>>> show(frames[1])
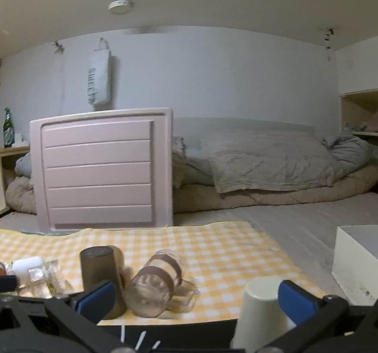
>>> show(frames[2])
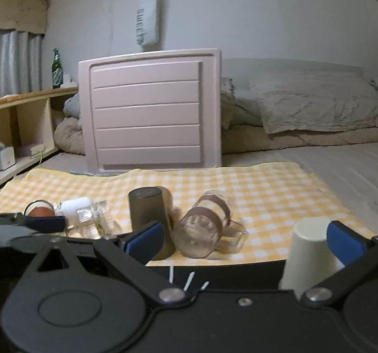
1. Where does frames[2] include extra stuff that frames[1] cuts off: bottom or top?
bottom
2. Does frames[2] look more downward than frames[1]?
yes
